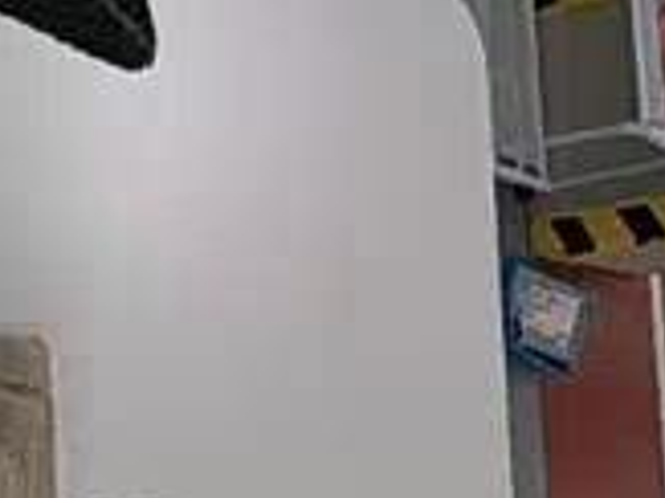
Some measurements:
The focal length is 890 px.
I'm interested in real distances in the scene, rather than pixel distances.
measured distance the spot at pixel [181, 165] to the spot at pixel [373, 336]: 13cm
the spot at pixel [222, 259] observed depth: 37cm
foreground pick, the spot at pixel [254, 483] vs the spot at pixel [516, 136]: the spot at pixel [254, 483]
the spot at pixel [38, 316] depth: 32cm
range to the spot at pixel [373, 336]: 43cm
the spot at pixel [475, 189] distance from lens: 51cm
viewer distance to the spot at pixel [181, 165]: 37cm
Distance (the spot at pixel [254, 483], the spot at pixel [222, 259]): 9cm
